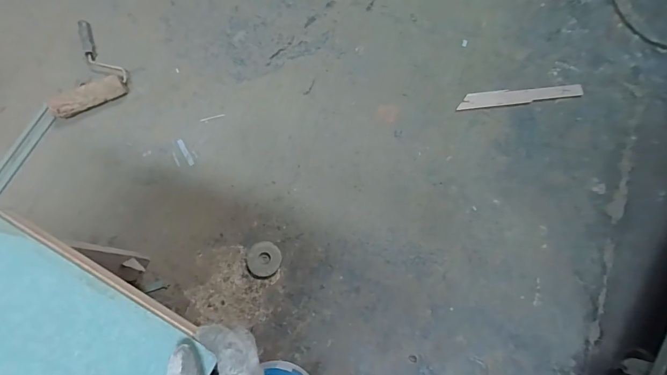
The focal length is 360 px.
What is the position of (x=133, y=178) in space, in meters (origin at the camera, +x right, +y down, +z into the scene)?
(-0.654, -0.031, 1.164)

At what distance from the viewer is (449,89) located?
1.26 meters

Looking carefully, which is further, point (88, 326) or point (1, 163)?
point (1, 163)

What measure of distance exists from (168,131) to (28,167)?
45.7 cm

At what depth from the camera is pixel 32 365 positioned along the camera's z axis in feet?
1.01

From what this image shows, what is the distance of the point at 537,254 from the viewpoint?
1157 millimetres

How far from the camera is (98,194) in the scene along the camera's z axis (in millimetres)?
1139

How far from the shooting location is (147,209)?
44.44 inches

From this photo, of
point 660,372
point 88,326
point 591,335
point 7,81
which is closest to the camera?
point 88,326

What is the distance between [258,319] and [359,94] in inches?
31.83

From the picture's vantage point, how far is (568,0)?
133.9cm

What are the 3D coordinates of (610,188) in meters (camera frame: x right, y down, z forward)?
(0.882, 0.003, 1.135)

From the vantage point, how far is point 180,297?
1069 mm

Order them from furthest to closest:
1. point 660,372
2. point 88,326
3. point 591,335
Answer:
point 591,335
point 660,372
point 88,326

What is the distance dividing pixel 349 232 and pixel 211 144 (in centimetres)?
54.7

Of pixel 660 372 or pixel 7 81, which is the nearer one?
pixel 660 372

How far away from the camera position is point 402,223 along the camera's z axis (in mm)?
1149

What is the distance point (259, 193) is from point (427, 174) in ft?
1.85

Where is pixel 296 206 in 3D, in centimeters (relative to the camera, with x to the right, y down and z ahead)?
(-12.0, 6.2, 115.8)

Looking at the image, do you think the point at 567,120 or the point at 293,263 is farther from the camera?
the point at 567,120

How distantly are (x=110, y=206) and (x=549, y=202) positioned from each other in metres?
1.41

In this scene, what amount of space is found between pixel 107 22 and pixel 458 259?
1.50 metres

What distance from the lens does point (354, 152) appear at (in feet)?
3.96
